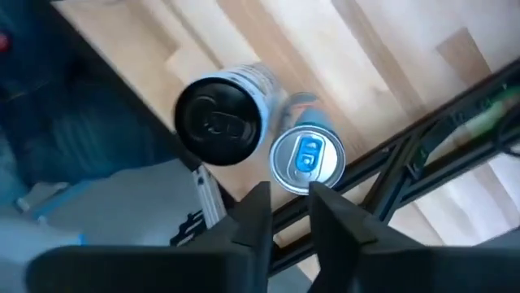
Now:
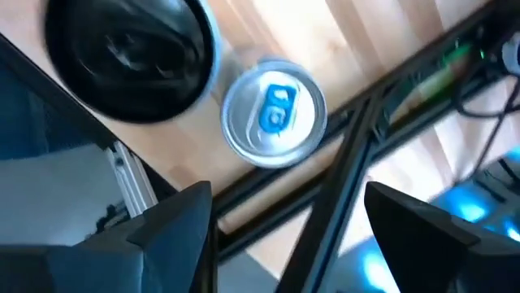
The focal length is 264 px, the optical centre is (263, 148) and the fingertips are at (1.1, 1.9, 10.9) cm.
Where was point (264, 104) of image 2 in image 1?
[299, 151]
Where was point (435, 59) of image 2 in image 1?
[478, 102]
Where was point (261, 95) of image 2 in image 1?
[297, 145]
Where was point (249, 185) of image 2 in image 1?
[297, 208]
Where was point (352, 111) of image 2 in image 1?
[393, 147]
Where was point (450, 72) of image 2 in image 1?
[502, 109]
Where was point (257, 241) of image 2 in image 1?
[305, 257]
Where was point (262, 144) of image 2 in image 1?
[298, 179]
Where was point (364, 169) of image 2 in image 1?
[396, 203]
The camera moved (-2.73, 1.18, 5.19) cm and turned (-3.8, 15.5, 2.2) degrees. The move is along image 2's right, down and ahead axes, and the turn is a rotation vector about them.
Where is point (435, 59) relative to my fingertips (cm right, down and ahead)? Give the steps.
In image 1: (478, 102)
Lens distortion: small
With the camera's turn undone = (478, 102) rotated by (3.8, -15.5, -2.2) degrees = (379, 86)
Disparity in x = 379 - 435 = -56 px
Pixels from centre = 379 - 263 = 116 px
Depth = (focal length × move right - pixels from centre × move ahead) / disparity = (264 × (-2.73) - 116 × 5.19) / (-56) = (-720.72 - 602.04) / (-56) = -1322.76 / (-56) = 23.6 cm
Right of the camera ≈ 15.6 cm
Down from the camera ≈ -8.0 cm
From the fingertips = (right, down, depth) - fingertips = (15.6, -8.0, 23.6) - (1.1, 1.9, 10.9) = (14.5, -9.9, 12.7) cm
Between the fingers? no
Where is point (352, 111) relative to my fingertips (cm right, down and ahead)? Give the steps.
In image 1: (393, 147)
Lens distortion: small
With the camera's turn undone = (393, 147) rotated by (3.8, -15.5, -2.2) degrees = (313, 127)
Disparity in x = 313 - 352 = -39 px
Pixels from centre = 313 - 263 = 50 px
Depth = (focal length × move right - pixels from centre × move ahead) / disparity = (264 × (-2.73) - 50 × 5.19) / (-39) = (-720.72 - 259.5) / (-39) = -980.22 / (-39) = 25.1 cm
Right of the camera = (x - centre x) × depth / focal length = (352 - 263) × 25.1 / 264 = 8.5 cm
Down from the camera = (y - centre y) × depth / focal length = (111 - 148) × 25.1 / 264 = -3.5 cm
From the fingertips = (right, down, depth) - fingertips = (8.5, -3.5, 25.1) - (1.1, 1.9, 10.9) = (7.4, -5.4, 14.2) cm
Between the fingers? no
